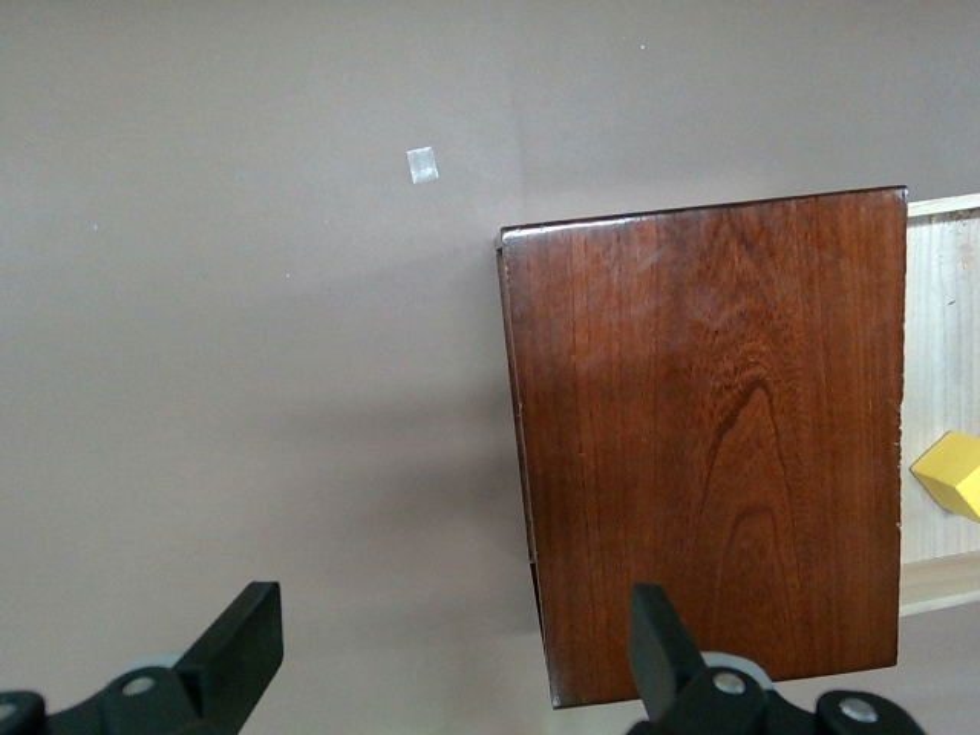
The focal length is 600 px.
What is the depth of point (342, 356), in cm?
58.7
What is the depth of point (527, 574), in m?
0.635
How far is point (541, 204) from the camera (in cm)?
56.6
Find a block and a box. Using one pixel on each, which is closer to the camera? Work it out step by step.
Block: pixel (954, 470), depth ≈ 47.4 cm
Box: pixel (718, 444), depth ≈ 39.4 cm
Depths: 39.4 < 47.4
Answer: box
